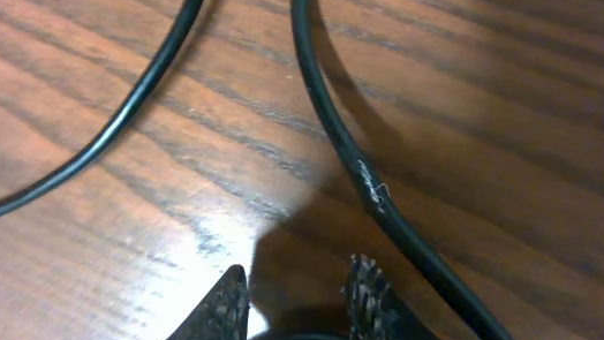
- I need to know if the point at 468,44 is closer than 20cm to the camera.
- Yes.
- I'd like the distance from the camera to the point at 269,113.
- ~10.0cm.
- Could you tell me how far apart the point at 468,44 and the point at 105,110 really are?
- ~10.1cm.
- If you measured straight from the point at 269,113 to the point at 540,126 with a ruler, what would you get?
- ~6.7cm.
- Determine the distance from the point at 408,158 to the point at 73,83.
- ~9.9cm.
